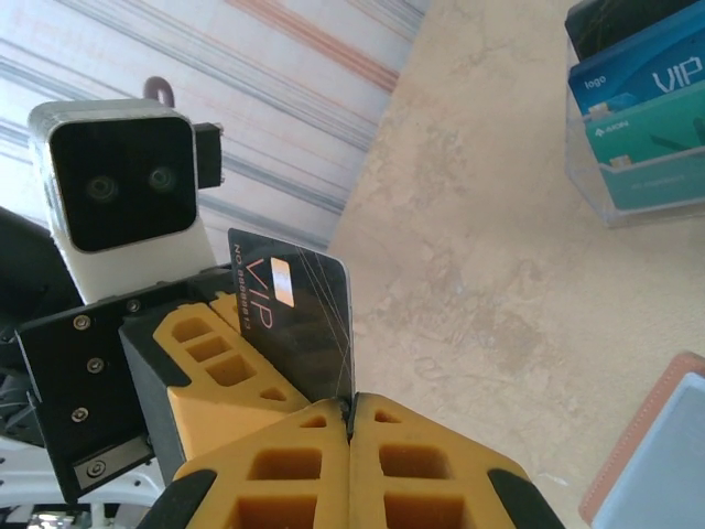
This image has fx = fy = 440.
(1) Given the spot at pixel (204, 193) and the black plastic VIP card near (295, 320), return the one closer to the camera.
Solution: the black plastic VIP card near (295, 320)
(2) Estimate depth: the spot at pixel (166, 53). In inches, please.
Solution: 23.9 inches
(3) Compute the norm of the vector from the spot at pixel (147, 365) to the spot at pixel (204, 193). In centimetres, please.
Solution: 60.2 centimetres
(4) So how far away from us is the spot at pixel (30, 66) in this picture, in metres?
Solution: 0.561 metres
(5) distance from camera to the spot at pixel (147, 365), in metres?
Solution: 0.116 metres
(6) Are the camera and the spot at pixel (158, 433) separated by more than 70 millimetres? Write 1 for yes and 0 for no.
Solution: 1
